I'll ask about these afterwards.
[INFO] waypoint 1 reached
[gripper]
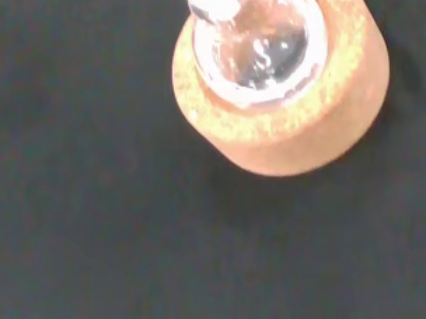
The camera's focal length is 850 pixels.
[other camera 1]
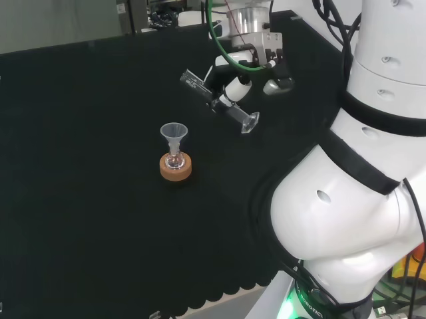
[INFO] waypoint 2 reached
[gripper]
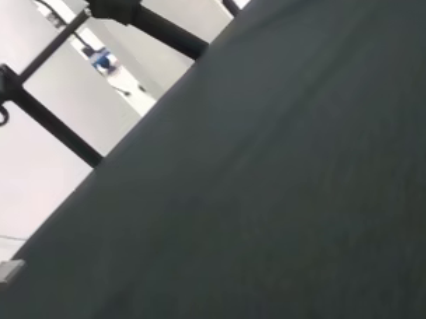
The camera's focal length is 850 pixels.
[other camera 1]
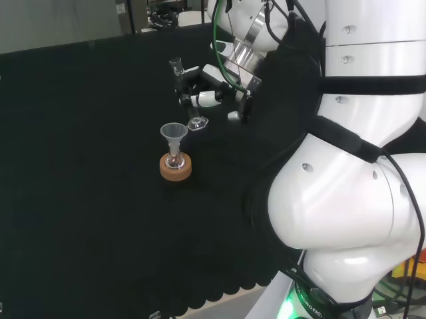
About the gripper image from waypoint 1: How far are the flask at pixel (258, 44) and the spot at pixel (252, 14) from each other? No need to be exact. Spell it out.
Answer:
One centimetre.
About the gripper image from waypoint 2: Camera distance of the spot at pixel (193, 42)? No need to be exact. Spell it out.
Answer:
Seventy-eight centimetres.
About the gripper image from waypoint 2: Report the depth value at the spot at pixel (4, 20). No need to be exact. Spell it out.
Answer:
Two hundred seventy-seven centimetres.
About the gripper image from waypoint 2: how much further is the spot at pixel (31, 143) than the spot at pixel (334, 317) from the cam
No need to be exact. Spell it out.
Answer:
Two hundred thirty-seven centimetres.
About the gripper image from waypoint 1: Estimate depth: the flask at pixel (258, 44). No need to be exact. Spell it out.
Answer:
Thirty-one centimetres.
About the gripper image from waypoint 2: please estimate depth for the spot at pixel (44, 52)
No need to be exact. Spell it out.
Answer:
Eighty-three centimetres.
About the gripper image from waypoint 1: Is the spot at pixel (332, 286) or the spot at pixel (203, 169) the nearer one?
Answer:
The spot at pixel (332, 286).
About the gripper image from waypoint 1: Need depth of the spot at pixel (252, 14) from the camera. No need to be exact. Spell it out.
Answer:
Thirty centimetres.
